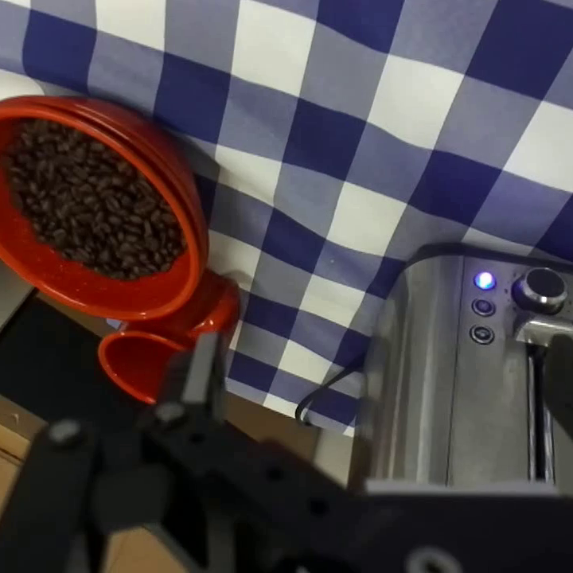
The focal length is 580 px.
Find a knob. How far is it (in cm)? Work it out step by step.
Location: (539, 289)
Endpoints: (539, 268), (539, 313)
Apparent span = 313 - 268 = 45 px
Physical span ≈ 2.5 cm
Depth = focal length * physical span / apparent span = 580 * 2.5 / 45 = 32.2 cm
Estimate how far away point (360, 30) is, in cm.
28.9
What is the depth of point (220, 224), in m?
0.41
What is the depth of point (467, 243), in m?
0.36
